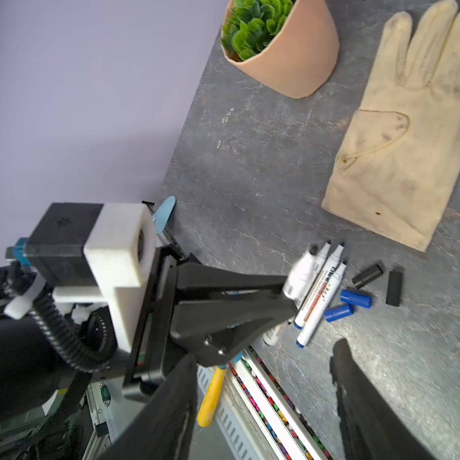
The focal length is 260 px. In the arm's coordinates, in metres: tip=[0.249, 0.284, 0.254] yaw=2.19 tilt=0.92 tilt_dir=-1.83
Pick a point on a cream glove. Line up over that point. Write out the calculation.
Cream glove: pixel (416, 120)
Going straight down, the gripper lands at: (407, 307)
Gap right in the picture ≈ 0.028 m
Gap up in the picture ≈ 0.191 m
Picture right, in the arm's axes = (cos(yaw), sin(yaw)) = (cos(2.19), sin(2.19)) = (-0.580, 0.814)
Picture up, in the arm's axes = (-sin(yaw), cos(yaw)) = (-0.814, -0.580)
Move = gap right × picture right + gap up × picture up = 0.028 × (-0.580, 0.814) + 0.191 × (-0.814, -0.580) = (-0.172, -0.088) m
New position = tip + move = (0.249, 0.284) + (-0.172, -0.088) = (0.077, 0.196) m
Length of the move = √((-0.172)² + (-0.088)²) = 0.193 m
Already lined up (within 0.02 m)? 0.193 ≥ 0.02, so no
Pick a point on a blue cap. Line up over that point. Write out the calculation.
Blue cap: pixel (339, 312)
Going straight down, the gripper lands at: (407, 307)
Gap right in the picture ≈ -0.072 m
Gap up in the picture ≈ -0.009 m
Picture right, in the arm's axes = (cos(yaw), sin(yaw)) = (cos(2.19), sin(2.19)) = (-0.580, 0.814)
Picture up, in the arm's axes = (-sin(yaw), cos(yaw)) = (-0.814, -0.580)
Move = gap right × picture right + gap up × picture up = -0.072 × (-0.580, 0.814) + (-0.009) × (-0.814, -0.580) = (0.049, -0.053) m
New position = tip + move = (0.249, 0.284) + (0.049, -0.053) = (0.298, 0.231) m
Length of the move = √(0.049² + (-0.053)²) = 0.072 m
Already lined up (within 0.02 m)? 0.072 ≥ 0.02, so no
